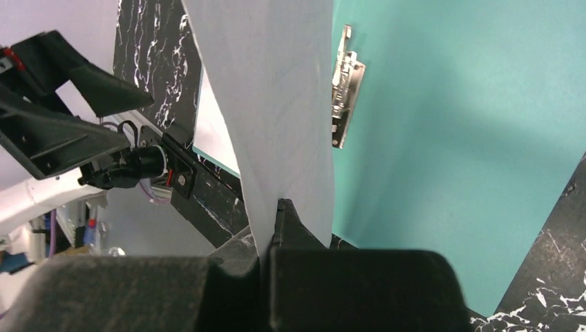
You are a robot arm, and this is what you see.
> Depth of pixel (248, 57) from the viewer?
I'd say 99 millimeters.
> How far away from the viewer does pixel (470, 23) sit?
It's about 262 millimeters away.
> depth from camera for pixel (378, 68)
Estimated at 317 millimeters.
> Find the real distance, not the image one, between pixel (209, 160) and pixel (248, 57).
Looks like 438 millimeters.
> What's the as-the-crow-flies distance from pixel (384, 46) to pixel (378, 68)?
It's about 22 millimeters.
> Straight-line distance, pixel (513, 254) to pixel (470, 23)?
Estimated: 210 millimeters.
